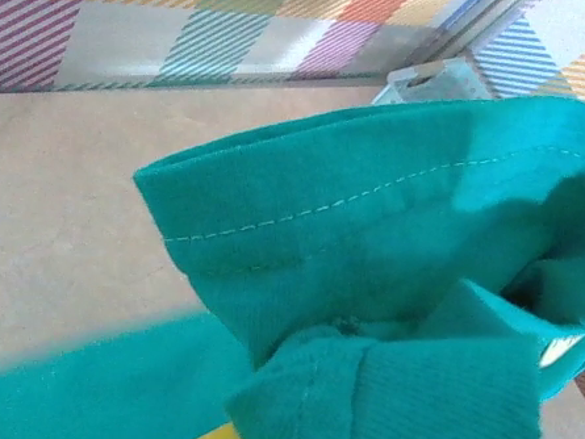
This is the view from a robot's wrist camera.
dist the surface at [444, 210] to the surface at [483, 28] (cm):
67.7
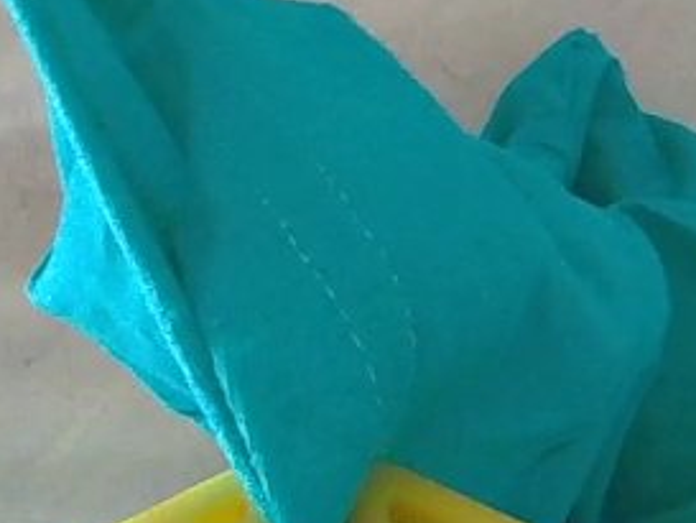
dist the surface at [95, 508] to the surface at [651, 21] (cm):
26.6
